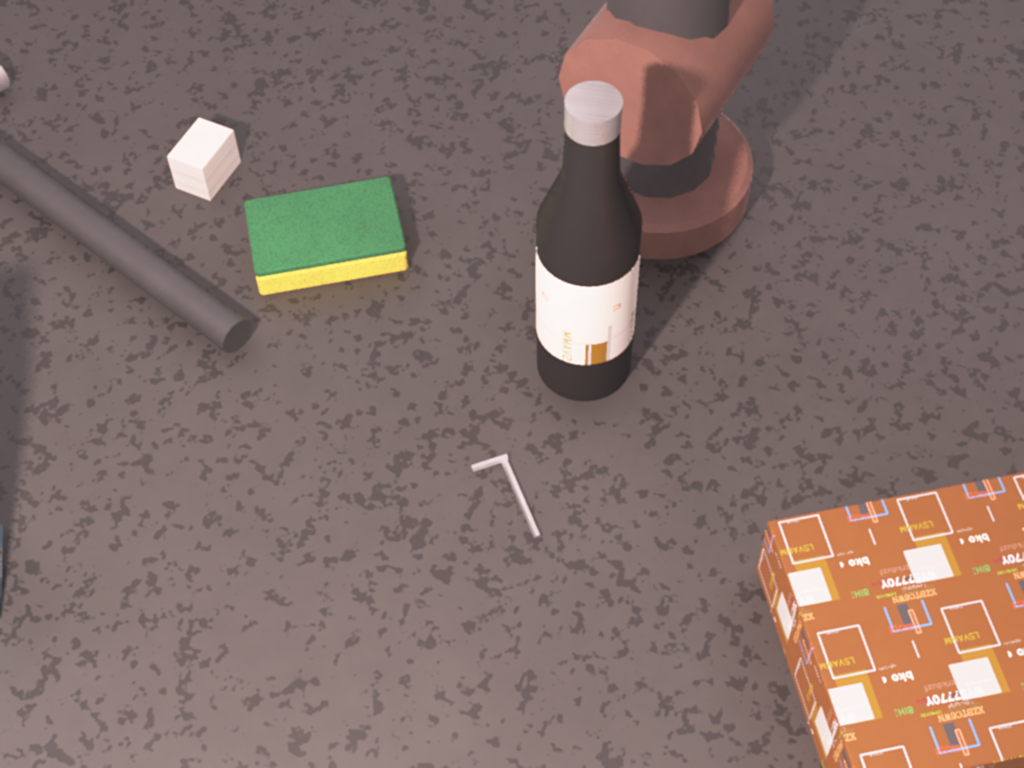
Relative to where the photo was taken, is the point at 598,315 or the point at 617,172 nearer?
the point at 617,172

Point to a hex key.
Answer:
(515,487)

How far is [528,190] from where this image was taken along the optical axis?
1.071 metres

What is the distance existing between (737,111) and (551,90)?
0.135 metres

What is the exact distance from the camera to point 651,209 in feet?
3.323

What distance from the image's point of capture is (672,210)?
1012 millimetres

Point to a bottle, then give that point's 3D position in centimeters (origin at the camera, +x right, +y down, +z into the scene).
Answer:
[587, 254], at (4.2, -7.1, 85.4)

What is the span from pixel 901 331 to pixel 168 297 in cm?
47.2

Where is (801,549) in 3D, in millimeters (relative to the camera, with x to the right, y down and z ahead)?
(157, 90, 843)

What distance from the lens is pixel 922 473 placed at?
3.071 feet

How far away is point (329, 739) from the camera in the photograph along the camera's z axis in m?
0.846

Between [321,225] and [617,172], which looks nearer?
[617,172]

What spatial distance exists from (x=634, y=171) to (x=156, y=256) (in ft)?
1.038

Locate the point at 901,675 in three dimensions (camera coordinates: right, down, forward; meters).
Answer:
(0.201, 0.150, 0.800)

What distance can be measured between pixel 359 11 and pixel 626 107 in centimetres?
32.2

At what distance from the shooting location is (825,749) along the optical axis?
819 mm

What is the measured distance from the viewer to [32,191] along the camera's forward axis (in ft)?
3.434

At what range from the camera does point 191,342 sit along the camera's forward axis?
100.1 centimetres
